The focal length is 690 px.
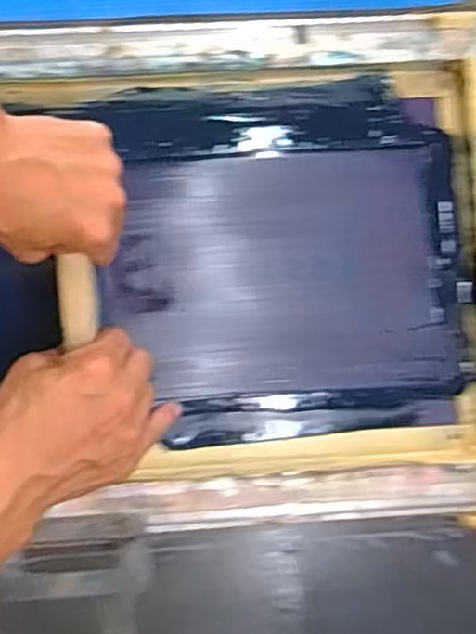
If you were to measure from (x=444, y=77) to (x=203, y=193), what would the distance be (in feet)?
0.73

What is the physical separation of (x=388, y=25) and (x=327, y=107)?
3.08 inches

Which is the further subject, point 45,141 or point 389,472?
point 389,472

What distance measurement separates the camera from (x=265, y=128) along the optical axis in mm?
556

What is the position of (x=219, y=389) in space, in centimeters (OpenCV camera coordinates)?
(-1.6, 5.6, 56.5)

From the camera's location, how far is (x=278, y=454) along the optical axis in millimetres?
573

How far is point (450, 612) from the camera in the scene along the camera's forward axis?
0.60m

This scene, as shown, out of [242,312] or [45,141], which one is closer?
[45,141]

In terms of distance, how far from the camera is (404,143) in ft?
1.86

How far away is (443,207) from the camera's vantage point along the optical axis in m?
0.58

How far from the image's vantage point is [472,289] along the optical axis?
1.911 ft

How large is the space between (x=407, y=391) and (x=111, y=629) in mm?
299

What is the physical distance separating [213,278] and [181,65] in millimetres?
172

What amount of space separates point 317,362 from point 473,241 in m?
0.16

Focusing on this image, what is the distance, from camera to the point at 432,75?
1.859ft

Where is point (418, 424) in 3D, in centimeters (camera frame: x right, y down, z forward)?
(14.3, 8.2, 58.8)

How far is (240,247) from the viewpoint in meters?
0.56

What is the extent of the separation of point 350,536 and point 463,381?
153mm

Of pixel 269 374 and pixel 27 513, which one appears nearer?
pixel 27 513

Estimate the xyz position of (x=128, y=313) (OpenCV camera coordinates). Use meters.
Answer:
(-0.089, -0.004, 0.550)

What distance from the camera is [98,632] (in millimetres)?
564
